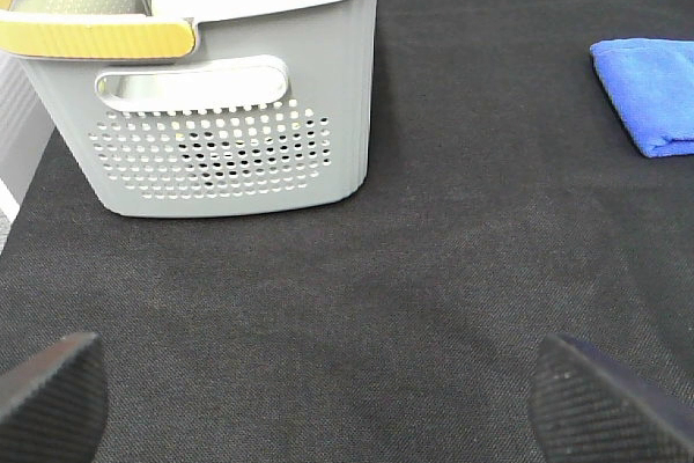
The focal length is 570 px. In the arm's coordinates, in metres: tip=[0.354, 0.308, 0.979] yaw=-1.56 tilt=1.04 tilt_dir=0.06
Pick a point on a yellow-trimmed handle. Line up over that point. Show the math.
Yellow-trimmed handle: at (80, 36)
Spot straight below the gripper: below the image
Gap right in the image ≈ -0.141 m
Gap up in the image ≈ 0.238 m
Image right, in the arm's axes = (cos(yaw), sin(yaw)) = (cos(-1.56), sin(-1.56)) = (0.011, -1.000)
Image up, in the arm's axes = (-sin(yaw), cos(yaw)) = (1.000, 0.011)
Move = gap right × image right + gap up × image up = -0.141 × (0.011, -1.000) + 0.238 × (1.000, 0.011) = (0.236, 0.144) m
Goal = tip + move = (0.354, 0.308) + (0.236, 0.144) = (0.590, 0.452) m
Length of the move = √(0.236² + 0.144²) = 0.276 m
Lined up before moving (within 0.02 m)? 0.276 ≥ 0.02, so no
